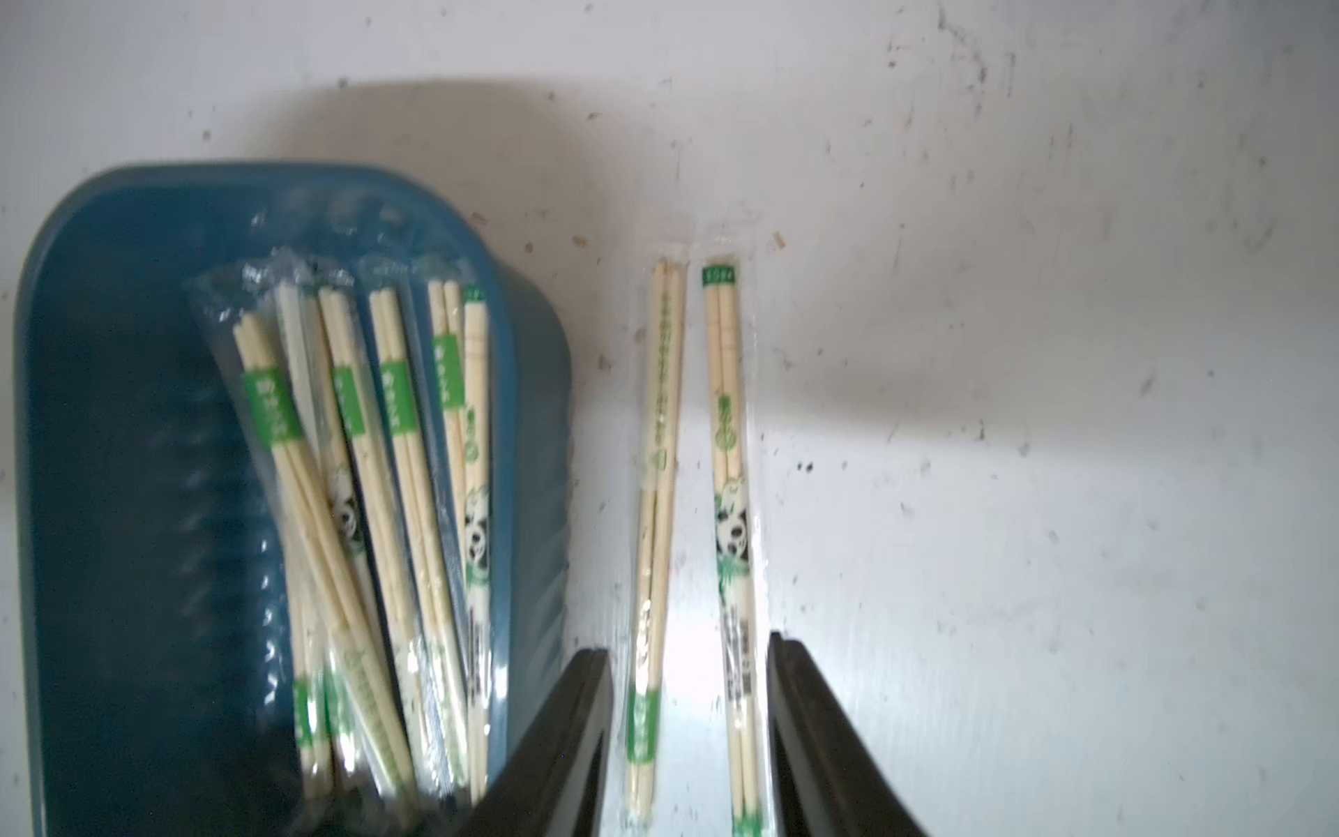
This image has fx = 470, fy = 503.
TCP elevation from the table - 81 mm
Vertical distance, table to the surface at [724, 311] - 0 mm
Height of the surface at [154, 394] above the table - 34 mm
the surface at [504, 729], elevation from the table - 57 mm
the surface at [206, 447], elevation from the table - 20 mm
